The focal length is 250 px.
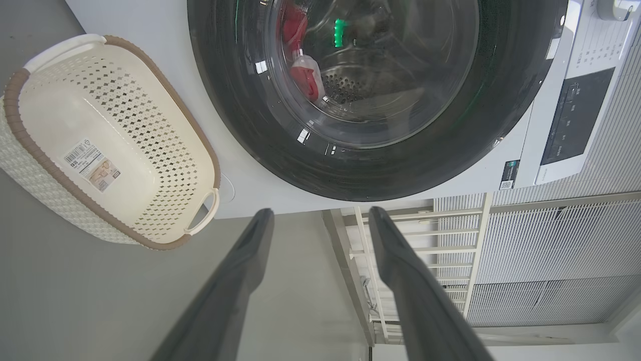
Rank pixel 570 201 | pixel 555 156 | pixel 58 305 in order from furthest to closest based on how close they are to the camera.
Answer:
pixel 570 201
pixel 555 156
pixel 58 305

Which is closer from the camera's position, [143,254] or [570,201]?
[143,254]

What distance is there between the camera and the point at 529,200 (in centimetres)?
156.5

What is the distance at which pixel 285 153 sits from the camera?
0.42 m

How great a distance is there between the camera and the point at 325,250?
1.69 m

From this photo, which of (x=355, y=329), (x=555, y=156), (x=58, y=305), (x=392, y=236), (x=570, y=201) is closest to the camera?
(x=392, y=236)

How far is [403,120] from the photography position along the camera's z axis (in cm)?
41.1

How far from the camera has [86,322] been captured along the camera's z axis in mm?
367

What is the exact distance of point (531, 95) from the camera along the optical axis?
306 mm

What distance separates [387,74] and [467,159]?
194 mm

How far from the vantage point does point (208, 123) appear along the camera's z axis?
46.1 centimetres

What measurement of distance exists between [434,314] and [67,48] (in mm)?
411

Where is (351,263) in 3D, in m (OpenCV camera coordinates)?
(0.252, 0.591, 2.101)

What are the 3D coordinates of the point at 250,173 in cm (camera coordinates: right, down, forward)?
(-15.5, -4.5, 52.5)

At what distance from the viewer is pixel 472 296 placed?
7.796 ft

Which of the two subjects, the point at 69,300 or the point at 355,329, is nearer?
the point at 69,300

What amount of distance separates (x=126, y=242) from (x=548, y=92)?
0.67 metres

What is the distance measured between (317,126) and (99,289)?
0.47m

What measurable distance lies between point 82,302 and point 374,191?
0.51 m

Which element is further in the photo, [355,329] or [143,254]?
[355,329]

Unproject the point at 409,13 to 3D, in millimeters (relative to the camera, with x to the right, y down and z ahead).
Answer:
(129, -269, 352)

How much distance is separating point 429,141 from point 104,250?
22.81 inches

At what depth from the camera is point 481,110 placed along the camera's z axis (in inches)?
13.58
